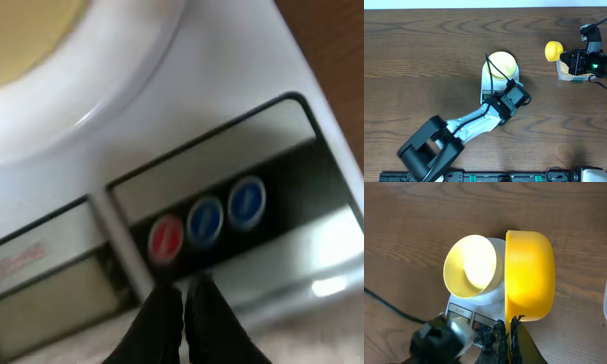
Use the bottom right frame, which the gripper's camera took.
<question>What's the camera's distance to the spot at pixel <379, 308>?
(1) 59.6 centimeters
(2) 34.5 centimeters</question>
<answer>1</answer>
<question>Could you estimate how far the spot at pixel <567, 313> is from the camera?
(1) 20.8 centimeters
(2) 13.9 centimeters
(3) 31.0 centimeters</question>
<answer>3</answer>
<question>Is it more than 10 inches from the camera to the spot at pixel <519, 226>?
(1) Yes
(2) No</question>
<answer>1</answer>
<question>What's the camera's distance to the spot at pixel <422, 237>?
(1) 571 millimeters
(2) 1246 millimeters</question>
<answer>1</answer>
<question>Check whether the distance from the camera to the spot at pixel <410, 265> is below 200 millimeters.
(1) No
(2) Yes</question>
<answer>1</answer>
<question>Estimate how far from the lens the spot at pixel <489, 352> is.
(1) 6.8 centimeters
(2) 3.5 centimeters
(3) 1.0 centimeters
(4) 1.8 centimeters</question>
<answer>1</answer>
